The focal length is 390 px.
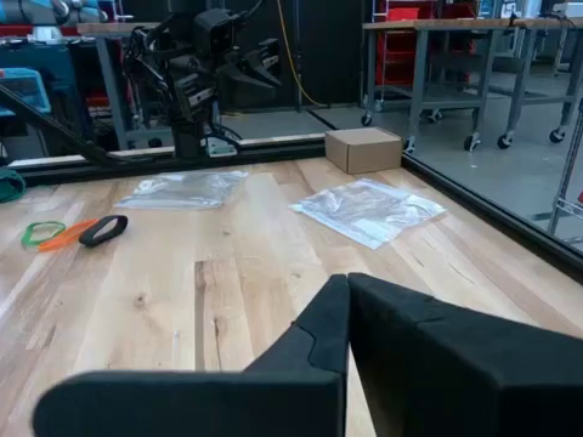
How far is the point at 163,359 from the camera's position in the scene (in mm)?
305

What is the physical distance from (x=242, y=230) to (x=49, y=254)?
8.76 inches

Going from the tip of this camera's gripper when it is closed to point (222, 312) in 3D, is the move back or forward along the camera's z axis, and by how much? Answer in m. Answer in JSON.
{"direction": "forward", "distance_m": 0.246}

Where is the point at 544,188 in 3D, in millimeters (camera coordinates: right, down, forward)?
(1622, -191, 2428)

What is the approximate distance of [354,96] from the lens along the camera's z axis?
4.766 meters

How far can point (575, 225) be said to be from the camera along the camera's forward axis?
4.671ft

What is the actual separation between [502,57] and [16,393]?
377.8cm

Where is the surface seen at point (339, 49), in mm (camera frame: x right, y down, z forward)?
(557, -1955, 4509)

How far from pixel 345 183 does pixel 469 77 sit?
386.1cm

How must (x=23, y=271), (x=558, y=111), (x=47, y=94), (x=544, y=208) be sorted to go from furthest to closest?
(x=558, y=111), (x=47, y=94), (x=544, y=208), (x=23, y=271)

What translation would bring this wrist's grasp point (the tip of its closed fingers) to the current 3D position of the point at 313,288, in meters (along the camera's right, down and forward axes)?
(0.007, 0.049, 0.272)

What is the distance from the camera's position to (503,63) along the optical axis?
317.9 centimetres

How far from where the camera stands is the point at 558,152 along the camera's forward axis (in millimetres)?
3093

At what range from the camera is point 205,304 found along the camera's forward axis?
367 millimetres

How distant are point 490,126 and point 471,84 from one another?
44.8cm

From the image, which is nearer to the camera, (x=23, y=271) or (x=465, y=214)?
(x=23, y=271)

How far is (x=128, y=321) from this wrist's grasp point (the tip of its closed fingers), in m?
0.296

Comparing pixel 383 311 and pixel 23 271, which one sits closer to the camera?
pixel 383 311

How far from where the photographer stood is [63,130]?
0.656m

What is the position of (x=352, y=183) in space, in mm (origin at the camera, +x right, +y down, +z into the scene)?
(98, -55, 624)

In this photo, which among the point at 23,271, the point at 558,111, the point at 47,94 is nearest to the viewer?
the point at 23,271

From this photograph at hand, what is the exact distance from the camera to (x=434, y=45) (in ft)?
12.277

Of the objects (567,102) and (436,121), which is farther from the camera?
(436,121)

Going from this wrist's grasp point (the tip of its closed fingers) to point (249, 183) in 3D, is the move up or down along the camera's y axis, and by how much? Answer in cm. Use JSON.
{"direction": "up", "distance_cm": 7.6}

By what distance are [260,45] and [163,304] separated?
403 mm

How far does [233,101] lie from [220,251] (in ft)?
0.746

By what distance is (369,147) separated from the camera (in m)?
0.662
